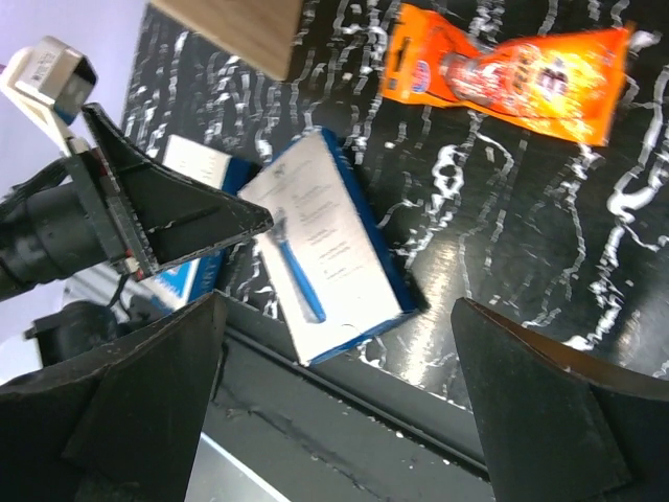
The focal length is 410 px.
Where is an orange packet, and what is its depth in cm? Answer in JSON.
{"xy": [554, 84], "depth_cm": 27.4}
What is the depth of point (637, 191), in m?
0.269
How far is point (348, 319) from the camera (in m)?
0.344
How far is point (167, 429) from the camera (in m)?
0.104
